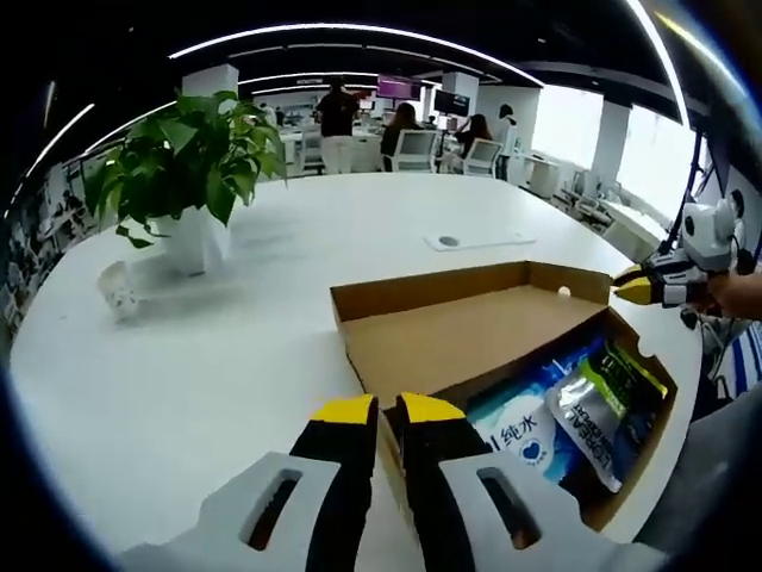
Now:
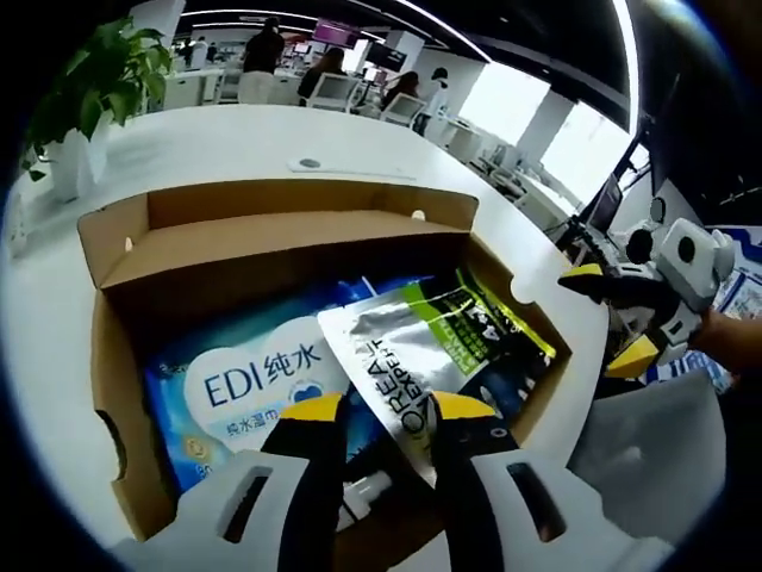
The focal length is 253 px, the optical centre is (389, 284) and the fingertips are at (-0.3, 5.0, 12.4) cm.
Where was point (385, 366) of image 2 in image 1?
[582, 420]
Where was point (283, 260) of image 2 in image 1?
[508, 365]
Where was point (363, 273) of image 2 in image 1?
[552, 357]
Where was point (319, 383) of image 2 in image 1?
[537, 439]
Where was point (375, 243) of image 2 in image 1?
[560, 338]
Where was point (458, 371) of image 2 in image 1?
[615, 415]
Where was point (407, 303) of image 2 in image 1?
[583, 374]
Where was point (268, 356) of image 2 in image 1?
[503, 429]
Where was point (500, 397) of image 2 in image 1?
[638, 429]
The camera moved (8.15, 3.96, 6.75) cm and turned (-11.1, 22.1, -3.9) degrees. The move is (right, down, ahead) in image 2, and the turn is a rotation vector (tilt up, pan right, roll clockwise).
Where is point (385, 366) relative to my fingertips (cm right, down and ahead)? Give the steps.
Same point in image 1: (582, 420)
Lens distortion: too large to triangulate
Estimated depth ≈ 13.0 cm
Right of the camera ≈ -0.2 cm
Down from the camera ≈ 4.4 cm
Offset = (right, down, depth) − fingertips = (-0.2, 4.4, 13.0) − (-0.3, 5.0, 12.4) = (0.1, -0.6, 0.6) cm
Would the fingertips close on that exact spot? maybe
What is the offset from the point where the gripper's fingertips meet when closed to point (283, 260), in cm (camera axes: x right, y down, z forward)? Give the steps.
Same point in image 1: (508, 365)
Lens distortion: too large to triangulate
Estimated depth ≈ 13.4 cm
Right of the camera ≈ -6.0 cm
Down from the camera ≈ -1.4 cm
Offset = (right, down, depth) − fingertips = (-6.0, -1.4, 13.4) − (-0.3, 5.0, 12.4) = (-5.7, -6.4, 1.0) cm
Would the fingertips close on that exact spot? no
